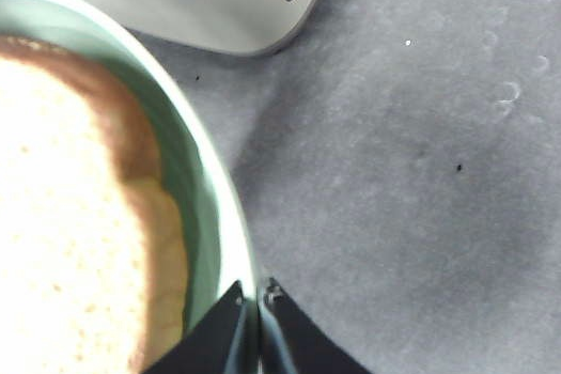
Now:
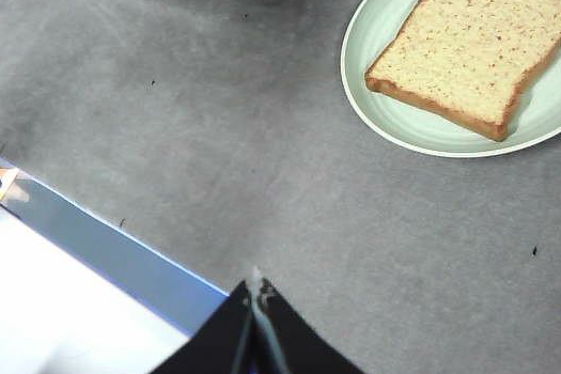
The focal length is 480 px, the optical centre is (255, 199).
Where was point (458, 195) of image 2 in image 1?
[463, 363]
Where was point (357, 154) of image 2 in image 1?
[333, 287]
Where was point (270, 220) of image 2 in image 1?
hidden
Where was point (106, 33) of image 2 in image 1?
hidden
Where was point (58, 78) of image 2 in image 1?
out of view
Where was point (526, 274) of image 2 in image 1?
out of view
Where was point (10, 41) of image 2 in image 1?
out of view
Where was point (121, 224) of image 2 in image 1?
hidden
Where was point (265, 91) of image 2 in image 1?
hidden
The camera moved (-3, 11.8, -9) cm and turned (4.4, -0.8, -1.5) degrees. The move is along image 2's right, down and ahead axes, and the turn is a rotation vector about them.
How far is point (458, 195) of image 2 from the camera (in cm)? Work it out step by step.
Same point in image 1: (463, 363)
Lens distortion: small
Without the rotation = (463, 363) rotated by (-4.4, 0.8, 1.5) degrees = (473, 412)
Disparity in y = 412 - 195 = 217 px
Pixels from centre = 412 - 199 = 213 px
Depth = (focal length × move down - pixels from centre × move ahead) / disparity = (480 × 11.8 - 213 × (-9)) / 217 = (5664 - (-1917)) / 217 = 7581 / 217 = 34.9 cm
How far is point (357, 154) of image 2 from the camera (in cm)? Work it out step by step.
Same point in image 1: (333, 287)
Lens distortion: small
Without the rotation = (333, 287) rotated by (-4.4, 0.8, 1.5) degrees = (338, 328)
Disparity in y = 328 - 154 = 174 px
Pixels from centre = 328 - 199 = 129 px
Depth = (focal length × move down - pixels from centre × move ahead) / disparity = (480 × 11.8 - 129 × (-9)) / 174 = (5664 - (-1161)) / 174 = 6825 / 174 = 39.2 cm
